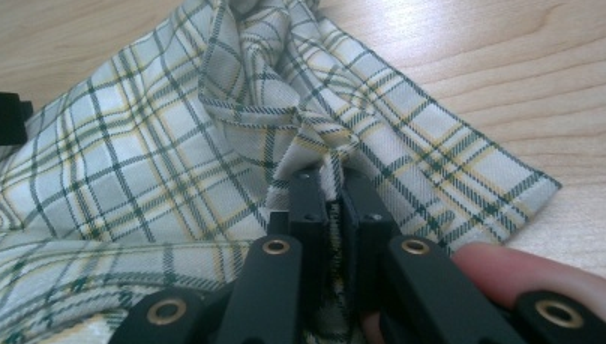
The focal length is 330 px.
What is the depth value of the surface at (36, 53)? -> Roughly 27.0 cm.
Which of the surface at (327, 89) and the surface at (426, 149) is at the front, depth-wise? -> The surface at (426, 149).
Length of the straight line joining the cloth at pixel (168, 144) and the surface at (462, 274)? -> Roughly 10.8 cm.
